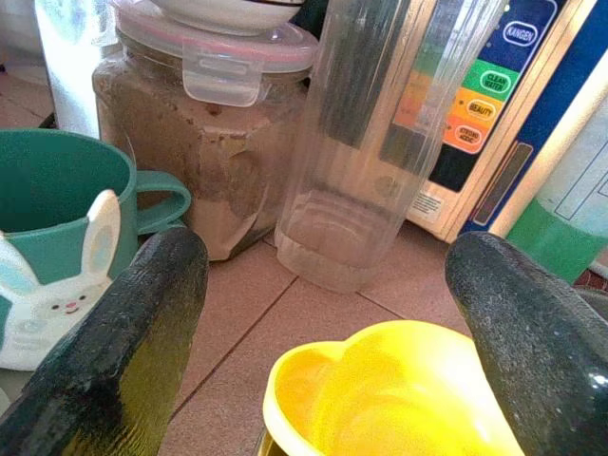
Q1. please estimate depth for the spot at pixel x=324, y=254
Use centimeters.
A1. Its depth is about 26.9 centimeters.

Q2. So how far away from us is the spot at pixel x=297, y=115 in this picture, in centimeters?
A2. I'd estimate 22.4 centimeters.

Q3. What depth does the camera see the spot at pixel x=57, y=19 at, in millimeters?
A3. I'd estimate 250 millimeters.

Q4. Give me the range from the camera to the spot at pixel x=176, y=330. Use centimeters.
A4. Approximately 7.7 centimeters.

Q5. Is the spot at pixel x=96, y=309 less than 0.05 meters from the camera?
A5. No

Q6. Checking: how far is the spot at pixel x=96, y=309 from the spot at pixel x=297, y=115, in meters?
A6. It's about 0.182 meters.

